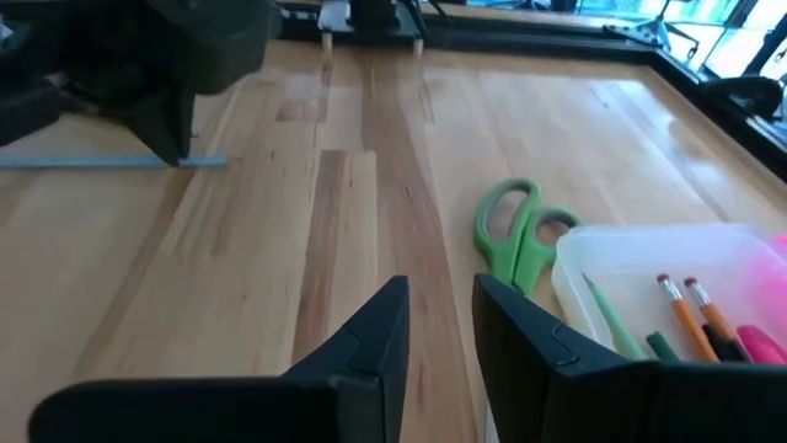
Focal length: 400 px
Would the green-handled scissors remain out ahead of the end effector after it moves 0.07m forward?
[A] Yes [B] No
A
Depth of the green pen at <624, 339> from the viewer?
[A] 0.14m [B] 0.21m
B
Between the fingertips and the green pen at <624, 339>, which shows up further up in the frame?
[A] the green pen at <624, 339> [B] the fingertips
B
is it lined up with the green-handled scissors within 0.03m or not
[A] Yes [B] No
B
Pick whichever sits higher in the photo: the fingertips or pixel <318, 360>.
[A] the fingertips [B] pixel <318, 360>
A
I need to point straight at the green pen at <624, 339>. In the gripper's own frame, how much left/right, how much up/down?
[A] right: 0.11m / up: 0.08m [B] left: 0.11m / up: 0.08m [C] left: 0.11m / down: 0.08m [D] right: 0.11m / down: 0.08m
D
